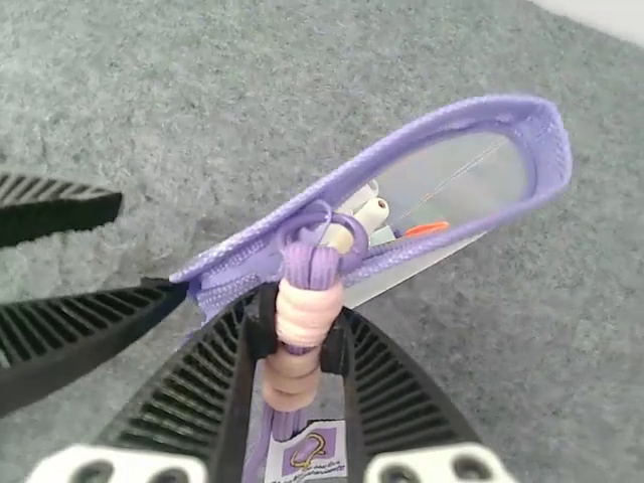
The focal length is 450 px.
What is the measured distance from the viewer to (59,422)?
0.868 ft

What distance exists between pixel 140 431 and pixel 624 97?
451 mm

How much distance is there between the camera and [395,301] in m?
0.314

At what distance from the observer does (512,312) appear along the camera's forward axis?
32.5cm

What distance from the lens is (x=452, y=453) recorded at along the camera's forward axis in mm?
74

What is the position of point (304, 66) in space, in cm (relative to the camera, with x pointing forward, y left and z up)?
(35.2, 2.1, 13.6)

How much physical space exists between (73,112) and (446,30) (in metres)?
0.295

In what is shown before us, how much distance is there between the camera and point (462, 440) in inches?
3.15

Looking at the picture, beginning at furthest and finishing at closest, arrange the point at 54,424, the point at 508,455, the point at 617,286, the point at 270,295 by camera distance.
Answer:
1. the point at 617,286
2. the point at 508,455
3. the point at 54,424
4. the point at 270,295

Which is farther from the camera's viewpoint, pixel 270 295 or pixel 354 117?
pixel 354 117

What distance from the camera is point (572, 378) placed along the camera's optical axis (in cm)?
31.8

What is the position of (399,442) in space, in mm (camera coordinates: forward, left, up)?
(80, -12, -35)

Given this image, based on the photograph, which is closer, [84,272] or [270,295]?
[270,295]

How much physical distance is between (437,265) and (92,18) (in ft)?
1.024

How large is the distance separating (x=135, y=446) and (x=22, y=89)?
33.1 centimetres

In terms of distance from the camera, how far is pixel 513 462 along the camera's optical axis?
0.979 ft

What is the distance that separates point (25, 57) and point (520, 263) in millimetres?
385

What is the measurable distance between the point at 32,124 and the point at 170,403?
30.2cm

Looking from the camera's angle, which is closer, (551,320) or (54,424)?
(54,424)

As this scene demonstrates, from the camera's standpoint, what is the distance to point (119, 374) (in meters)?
0.276

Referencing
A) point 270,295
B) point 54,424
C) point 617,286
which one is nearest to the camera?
point 270,295

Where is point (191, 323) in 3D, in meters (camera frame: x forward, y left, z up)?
(0.291, 0.090, -0.052)

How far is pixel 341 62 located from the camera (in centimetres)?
35.8
